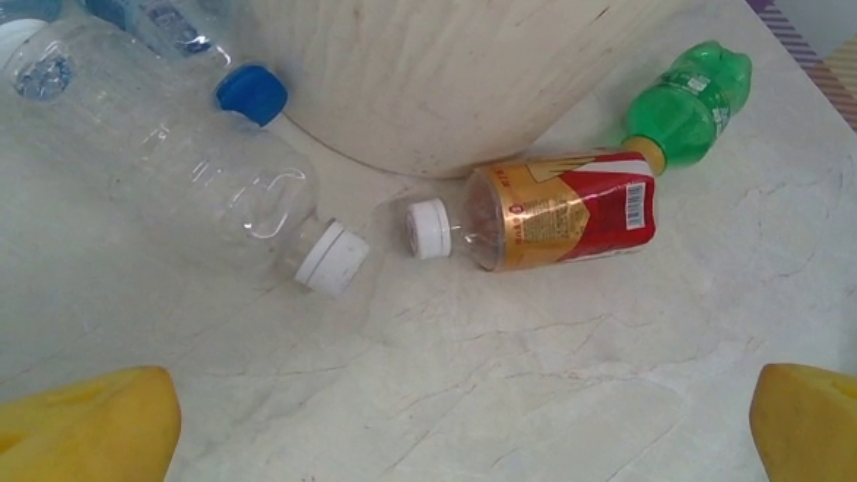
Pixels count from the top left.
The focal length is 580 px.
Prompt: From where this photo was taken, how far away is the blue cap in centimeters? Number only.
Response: 27.9

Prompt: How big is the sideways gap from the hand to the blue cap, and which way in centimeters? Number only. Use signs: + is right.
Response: -10.1

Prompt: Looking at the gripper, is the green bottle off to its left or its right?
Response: right

